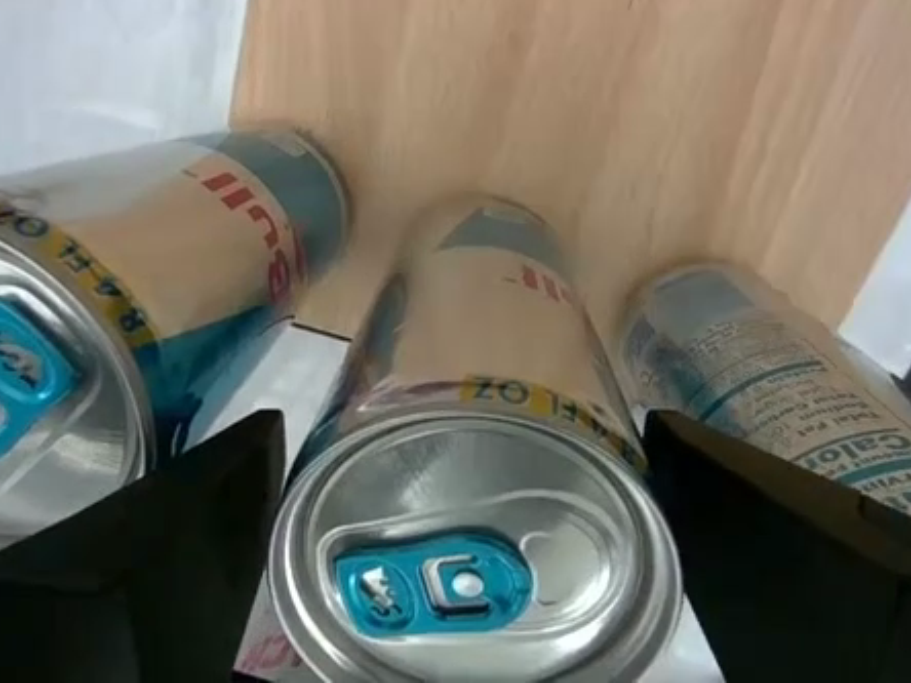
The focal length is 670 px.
Prompt: Operator check: the slim can at pixel (x=5, y=320) left or right of TCP? Tell me briefly.
Response: Left, no doubt.

Prompt: Operator check: the smaller can at pixel (x=729, y=357) left or right of TCP? Tell me briefly.
Response: Right, no doubt.

Prompt: in the cam frame, jaws up or down toward the slim can at pixel (x=5, y=320)
Tell me briefly.
Response: Camera frame says up.

